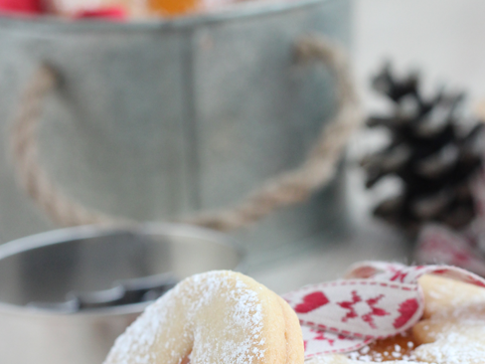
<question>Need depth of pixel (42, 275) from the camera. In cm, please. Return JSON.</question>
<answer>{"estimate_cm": 46.1}</answer>
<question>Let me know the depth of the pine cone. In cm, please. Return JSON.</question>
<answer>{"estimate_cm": 51.3}</answer>
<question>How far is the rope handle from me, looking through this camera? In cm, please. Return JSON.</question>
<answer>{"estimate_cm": 48.2}</answer>
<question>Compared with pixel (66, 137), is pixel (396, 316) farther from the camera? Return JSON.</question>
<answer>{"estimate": false}</answer>
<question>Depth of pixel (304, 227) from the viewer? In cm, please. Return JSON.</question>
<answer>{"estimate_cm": 52.8}</answer>
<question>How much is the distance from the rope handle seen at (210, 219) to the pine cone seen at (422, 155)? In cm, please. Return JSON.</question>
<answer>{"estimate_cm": 8.2}</answer>
